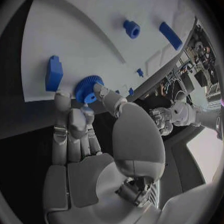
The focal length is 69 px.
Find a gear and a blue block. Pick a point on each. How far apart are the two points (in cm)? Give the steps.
Gear: pixel (86, 89), depth ≈ 11.2 cm
Blue block: pixel (54, 74), depth ≈ 4.7 cm
Offset across the image ≈ 1.5 cm
Depth offset = 11.2 − 4.7 = 6.5 cm
Straight-line distance = √(offset across the image² + depth offset²) = √(1.5² + 6.5²) = 6.7 cm
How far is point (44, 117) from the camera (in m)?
0.139
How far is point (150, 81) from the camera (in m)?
0.354
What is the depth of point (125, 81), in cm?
19.6
